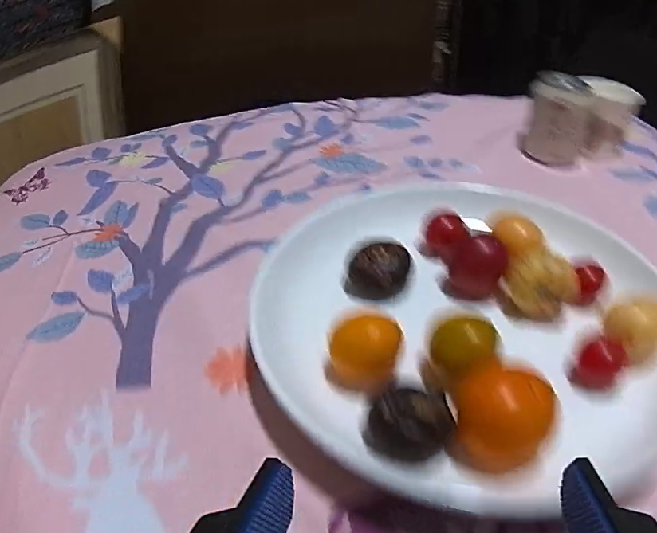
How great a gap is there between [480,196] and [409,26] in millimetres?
1030

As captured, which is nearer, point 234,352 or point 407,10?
point 234,352

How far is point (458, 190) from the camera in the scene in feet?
1.165

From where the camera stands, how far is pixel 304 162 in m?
0.471

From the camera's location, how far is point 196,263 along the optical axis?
34.4cm

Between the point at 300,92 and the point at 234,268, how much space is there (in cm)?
102.3

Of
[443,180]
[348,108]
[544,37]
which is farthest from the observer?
[544,37]

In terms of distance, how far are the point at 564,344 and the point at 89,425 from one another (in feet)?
0.907

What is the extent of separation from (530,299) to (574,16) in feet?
4.043

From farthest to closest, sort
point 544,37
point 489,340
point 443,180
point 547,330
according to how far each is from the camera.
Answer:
1. point 544,37
2. point 443,180
3. point 547,330
4. point 489,340

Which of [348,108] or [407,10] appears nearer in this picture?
[348,108]

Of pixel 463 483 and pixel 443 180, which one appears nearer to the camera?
pixel 463 483

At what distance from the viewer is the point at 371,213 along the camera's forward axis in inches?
13.35

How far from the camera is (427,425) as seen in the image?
0.635 feet

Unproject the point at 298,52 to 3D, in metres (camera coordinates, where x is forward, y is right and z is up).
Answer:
(1.198, -0.097, 0.557)

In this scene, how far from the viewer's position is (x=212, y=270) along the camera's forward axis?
1.101ft

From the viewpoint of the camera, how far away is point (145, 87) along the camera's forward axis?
1.161 m

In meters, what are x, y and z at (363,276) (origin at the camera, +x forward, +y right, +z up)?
(0.290, 0.021, -0.006)

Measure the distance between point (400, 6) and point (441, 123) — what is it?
2.678ft

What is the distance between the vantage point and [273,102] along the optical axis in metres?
1.254

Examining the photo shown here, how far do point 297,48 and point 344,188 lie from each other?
36.27 inches

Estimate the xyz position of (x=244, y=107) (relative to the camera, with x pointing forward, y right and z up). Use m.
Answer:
(1.248, -0.233, 0.421)

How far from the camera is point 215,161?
1.595 ft
